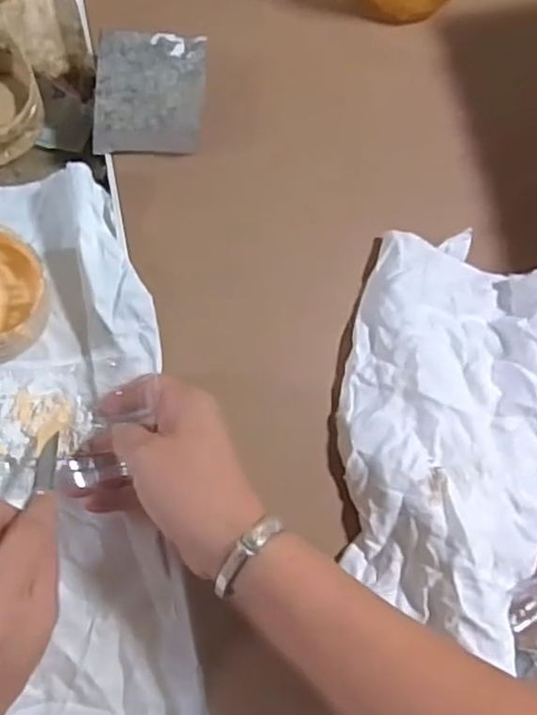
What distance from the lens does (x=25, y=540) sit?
0.301m

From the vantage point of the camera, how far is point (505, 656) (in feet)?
1.255

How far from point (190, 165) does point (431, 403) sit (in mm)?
211

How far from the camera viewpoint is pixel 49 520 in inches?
12.65

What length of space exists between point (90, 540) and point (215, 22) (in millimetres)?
350

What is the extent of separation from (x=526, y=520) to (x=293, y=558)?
158 millimetres

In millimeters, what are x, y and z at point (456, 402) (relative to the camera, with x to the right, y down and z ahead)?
(101, 28, 410)

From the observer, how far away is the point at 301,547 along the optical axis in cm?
32.2

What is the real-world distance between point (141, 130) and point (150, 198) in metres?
0.040

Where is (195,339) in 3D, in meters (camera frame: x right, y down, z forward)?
(-0.051, -0.011, 0.438)

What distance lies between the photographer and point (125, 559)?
403 millimetres

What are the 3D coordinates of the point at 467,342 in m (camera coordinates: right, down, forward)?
(0.111, -0.006, 0.432)

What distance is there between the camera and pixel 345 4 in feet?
1.619

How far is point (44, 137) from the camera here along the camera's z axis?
44.4cm

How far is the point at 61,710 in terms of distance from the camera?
372 millimetres

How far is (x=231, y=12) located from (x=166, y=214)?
0.476ft

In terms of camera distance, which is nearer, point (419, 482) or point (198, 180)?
point (419, 482)

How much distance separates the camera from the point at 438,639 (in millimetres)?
299

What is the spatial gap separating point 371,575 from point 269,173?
26.4cm
